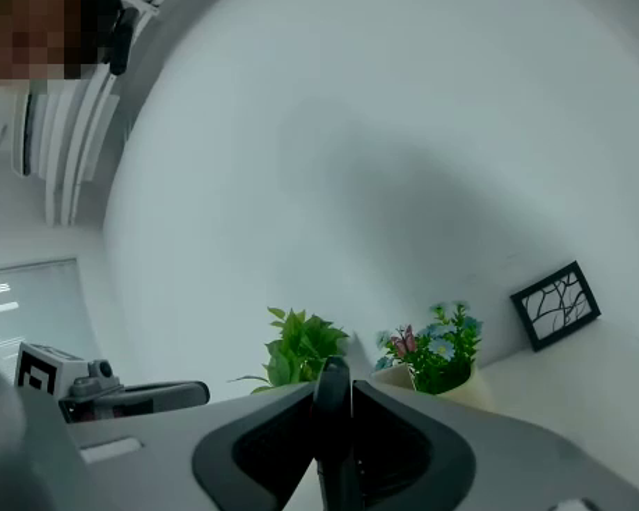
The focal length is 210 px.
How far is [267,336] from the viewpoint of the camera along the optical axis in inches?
22.69

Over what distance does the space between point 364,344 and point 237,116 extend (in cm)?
75.1

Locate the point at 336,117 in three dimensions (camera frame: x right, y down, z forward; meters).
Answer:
(0.033, -0.319, 0.447)

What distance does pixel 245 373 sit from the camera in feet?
2.122

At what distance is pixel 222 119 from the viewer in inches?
24.83

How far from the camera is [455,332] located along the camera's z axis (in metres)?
0.254

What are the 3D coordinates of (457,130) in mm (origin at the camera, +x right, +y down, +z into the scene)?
(258, -252, 333)

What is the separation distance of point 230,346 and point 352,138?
0.721 meters

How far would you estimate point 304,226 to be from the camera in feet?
1.637

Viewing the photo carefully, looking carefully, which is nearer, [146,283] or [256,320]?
[256,320]

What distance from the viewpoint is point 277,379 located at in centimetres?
35.0

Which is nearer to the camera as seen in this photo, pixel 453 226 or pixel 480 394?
pixel 480 394

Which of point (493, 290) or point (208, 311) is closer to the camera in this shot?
point (493, 290)

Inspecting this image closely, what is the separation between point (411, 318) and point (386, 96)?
47.8cm

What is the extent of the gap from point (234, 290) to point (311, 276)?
283mm

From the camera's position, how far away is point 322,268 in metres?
0.483

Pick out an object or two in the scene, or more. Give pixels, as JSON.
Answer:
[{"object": "remote control", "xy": [332, 485]}]

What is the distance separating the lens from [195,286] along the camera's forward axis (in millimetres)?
735
